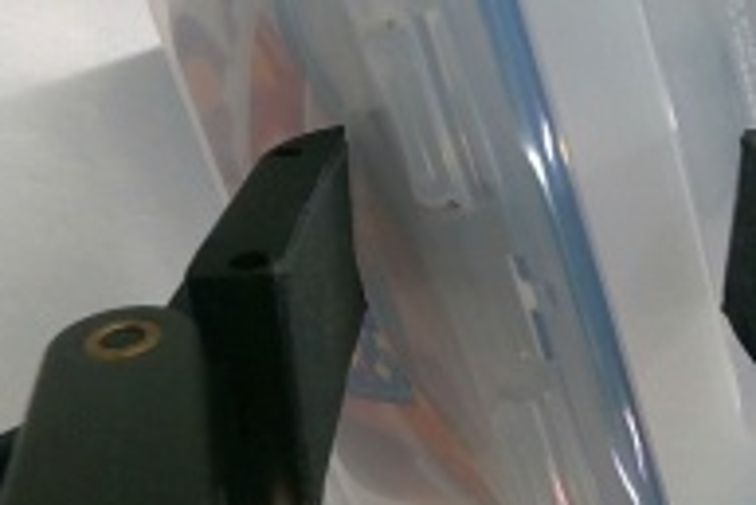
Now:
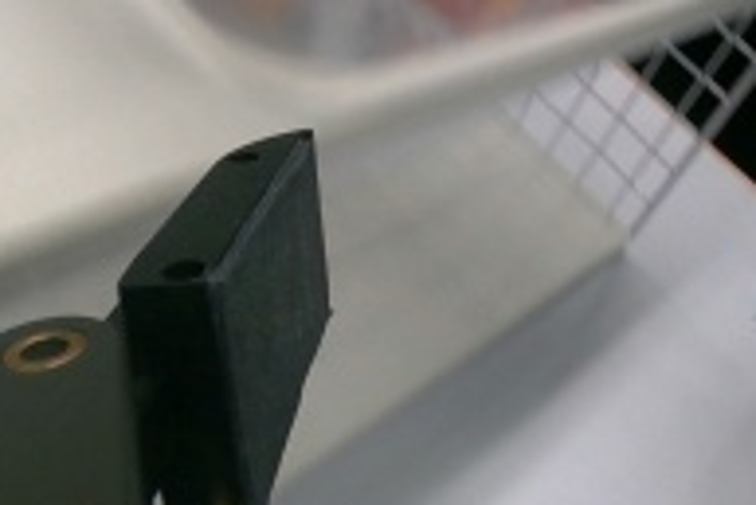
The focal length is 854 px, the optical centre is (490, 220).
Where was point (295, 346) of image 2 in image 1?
on the gripper
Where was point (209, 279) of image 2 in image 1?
on the gripper
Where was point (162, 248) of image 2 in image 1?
on the gripper
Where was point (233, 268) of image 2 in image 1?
on the gripper
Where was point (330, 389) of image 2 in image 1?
out of view
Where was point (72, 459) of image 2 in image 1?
on the gripper
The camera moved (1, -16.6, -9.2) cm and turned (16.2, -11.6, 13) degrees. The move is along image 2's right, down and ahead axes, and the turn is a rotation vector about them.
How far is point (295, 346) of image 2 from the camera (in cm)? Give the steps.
Match in image 1: it moves with the camera, so can't triangulate
Depth by eye ≈ 9.9 cm
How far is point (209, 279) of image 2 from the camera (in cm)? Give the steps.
Match in image 1: it moves with the camera, so can't triangulate
Depth by eye ≈ 7.5 cm
